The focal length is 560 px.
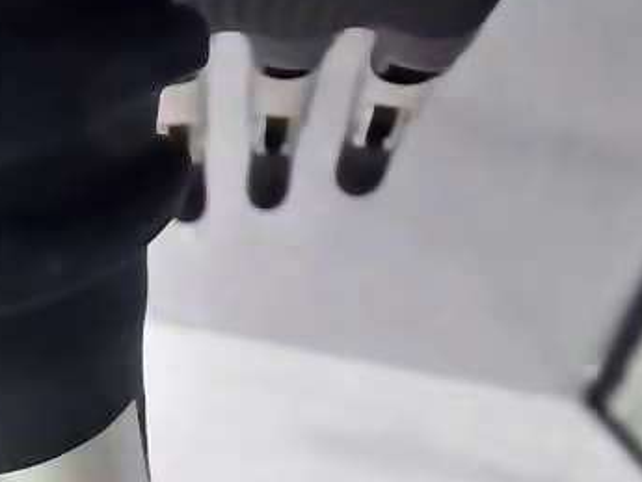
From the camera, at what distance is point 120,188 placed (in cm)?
6.0

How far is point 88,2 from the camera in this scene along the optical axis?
0.049 m

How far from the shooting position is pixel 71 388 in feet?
0.218

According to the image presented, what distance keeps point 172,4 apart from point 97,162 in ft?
0.059

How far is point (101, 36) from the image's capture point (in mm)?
51

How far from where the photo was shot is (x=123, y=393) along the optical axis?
0.250ft

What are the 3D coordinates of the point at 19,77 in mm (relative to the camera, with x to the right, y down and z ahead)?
(-26, -15, 46)

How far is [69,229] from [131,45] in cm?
2.0

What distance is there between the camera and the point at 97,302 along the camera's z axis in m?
0.065

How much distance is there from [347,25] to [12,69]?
0.182 ft

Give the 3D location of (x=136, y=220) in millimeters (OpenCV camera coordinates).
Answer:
(-21, -2, 62)

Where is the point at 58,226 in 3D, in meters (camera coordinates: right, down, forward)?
(-0.027, -0.002, 0.056)

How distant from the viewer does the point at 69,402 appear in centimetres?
6.7

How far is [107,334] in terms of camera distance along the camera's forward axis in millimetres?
68

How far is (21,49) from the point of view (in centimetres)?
4.6
